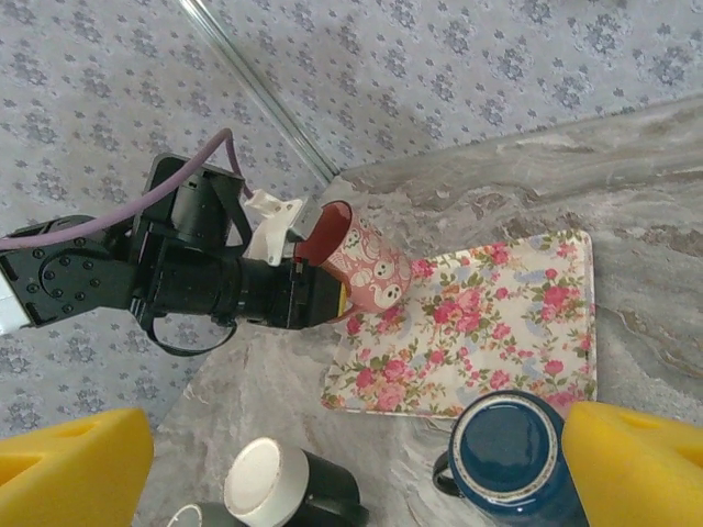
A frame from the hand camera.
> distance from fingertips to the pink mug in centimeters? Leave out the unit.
36.6
